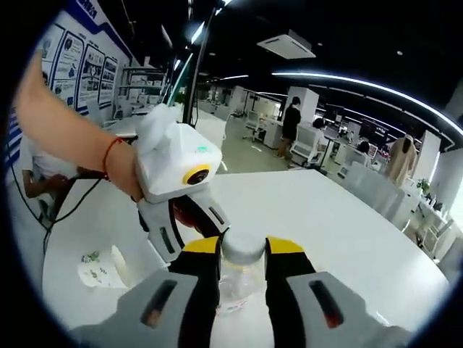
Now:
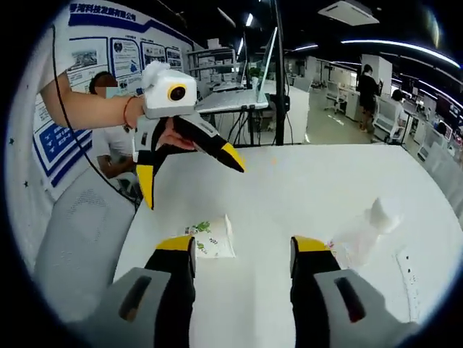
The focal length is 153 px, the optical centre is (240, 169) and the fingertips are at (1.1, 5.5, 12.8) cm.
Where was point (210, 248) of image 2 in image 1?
[103, 277]
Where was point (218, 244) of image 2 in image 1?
[108, 275]
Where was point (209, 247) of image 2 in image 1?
[102, 277]
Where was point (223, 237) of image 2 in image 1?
[111, 268]
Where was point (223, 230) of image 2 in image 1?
[111, 262]
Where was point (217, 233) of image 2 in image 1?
[106, 264]
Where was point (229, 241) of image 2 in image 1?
[118, 272]
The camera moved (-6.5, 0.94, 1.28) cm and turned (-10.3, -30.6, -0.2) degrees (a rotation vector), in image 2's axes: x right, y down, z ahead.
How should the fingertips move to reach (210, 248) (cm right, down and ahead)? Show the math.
Match in image 1: (103, 277)
Lens distortion: too large to triangulate
Estimated depth ~ 19.3 cm
Right of the camera ~ -4.2 cm
Down from the camera ~ 11.2 cm
Offset = (right, down, depth) - fingertips = (-4.2, 11.2, 19.3) - (1.1, 5.5, 12.8) = (-5.3, 5.7, 6.5) cm
Between the fingers? no
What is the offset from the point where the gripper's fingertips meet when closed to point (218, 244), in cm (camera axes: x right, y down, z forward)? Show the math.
Match in image 1: (108, 275)
Lens distortion: too large to triangulate
Estimated depth ~ 19.4 cm
Right of the camera ~ -3.0 cm
Down from the camera ~ 10.6 cm
Offset = (right, down, depth) - fingertips = (-3.0, 10.6, 19.4) - (1.1, 5.5, 12.8) = (-4.1, 5.1, 6.6) cm
Between the fingers? no
